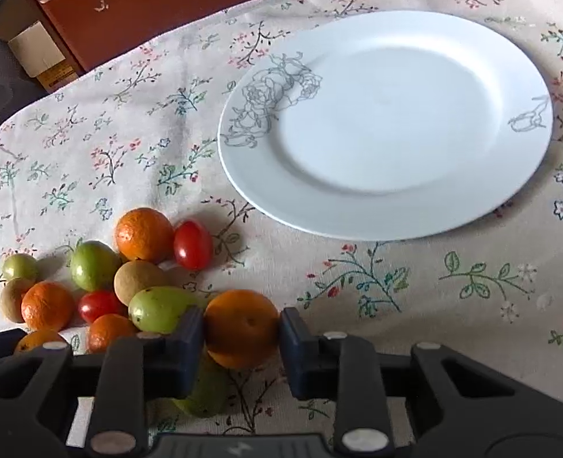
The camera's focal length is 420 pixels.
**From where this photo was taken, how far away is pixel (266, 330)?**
About 14cm.

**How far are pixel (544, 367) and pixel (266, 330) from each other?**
About 11cm.

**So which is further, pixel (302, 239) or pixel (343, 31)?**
Pixel (343, 31).

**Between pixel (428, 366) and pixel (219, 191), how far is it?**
About 19cm.

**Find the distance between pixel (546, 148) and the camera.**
About 18cm.

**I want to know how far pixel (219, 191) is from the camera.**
About 25cm.

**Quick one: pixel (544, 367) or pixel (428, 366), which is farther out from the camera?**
Pixel (544, 367).

